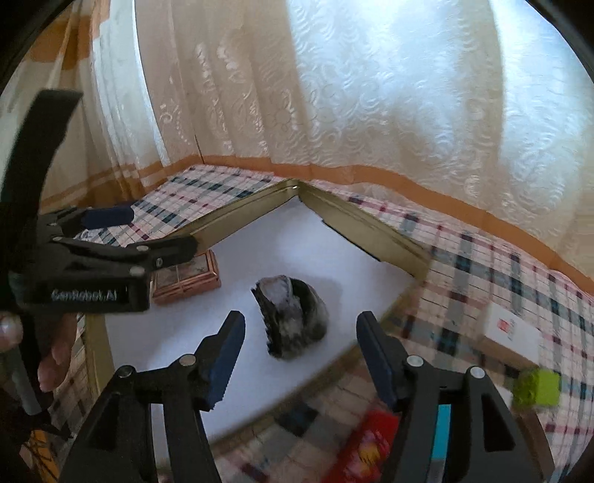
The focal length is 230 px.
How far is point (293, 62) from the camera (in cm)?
22.3
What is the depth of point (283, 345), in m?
0.14
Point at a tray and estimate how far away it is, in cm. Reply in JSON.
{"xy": [245, 214], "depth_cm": 26.7}
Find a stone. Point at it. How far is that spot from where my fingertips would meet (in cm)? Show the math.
Where the fingertips would meet: pixel (301, 318), depth ≈ 12.9 cm
Stone: pixel (291, 315), depth ≈ 15.4 cm
Forward = object depth − fingertip depth = 15.4 − 12.9 = 2.5 cm
Right of the fingertips ≈ -0.7 cm
Down from the fingertips ≈ 0.5 cm
Straight-line distance = √(forward² + right² + down²) = √(2.5² + (-0.7)² + 0.5²) = 2.6 cm
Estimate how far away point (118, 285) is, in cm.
7.4
